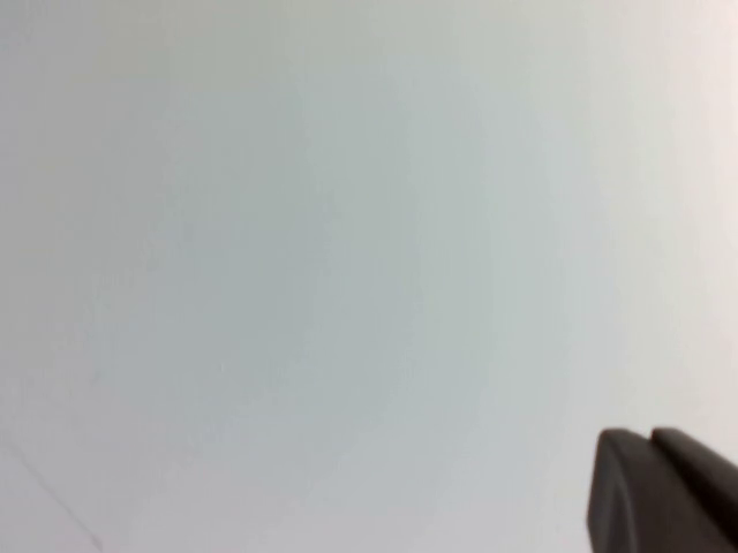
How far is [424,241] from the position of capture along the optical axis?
67.8cm

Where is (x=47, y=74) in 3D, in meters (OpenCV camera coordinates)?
(-0.280, -0.192, 0.621)

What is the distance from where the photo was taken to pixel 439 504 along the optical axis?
2.027ft

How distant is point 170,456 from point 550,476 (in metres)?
0.336

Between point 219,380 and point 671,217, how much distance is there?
0.436 meters

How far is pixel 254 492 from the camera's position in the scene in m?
0.612

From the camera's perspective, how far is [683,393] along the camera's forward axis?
25.22 inches

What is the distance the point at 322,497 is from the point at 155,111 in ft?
1.248

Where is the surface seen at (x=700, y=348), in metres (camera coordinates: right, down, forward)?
(0.304, 0.051, 0.643)

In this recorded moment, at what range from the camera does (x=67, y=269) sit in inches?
24.87

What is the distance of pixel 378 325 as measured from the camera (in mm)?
664

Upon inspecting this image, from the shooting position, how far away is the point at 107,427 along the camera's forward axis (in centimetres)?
61.5

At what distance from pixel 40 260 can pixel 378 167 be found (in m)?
0.318

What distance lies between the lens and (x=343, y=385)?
64.5cm

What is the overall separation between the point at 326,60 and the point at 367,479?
38.9 cm

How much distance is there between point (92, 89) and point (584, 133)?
1.474ft

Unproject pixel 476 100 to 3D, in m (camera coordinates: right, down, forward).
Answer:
(0.105, -0.184, 0.671)

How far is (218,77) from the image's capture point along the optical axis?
65.1cm
